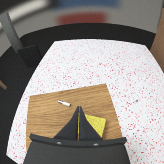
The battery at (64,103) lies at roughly 278 mm from the camera.
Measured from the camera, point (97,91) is 307 mm away.
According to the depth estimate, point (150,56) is 426 mm from the camera.
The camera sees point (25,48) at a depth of 1325 mm.
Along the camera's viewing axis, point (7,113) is 1066 mm out.
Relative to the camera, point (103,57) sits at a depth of 427 mm.
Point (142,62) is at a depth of 391 mm.
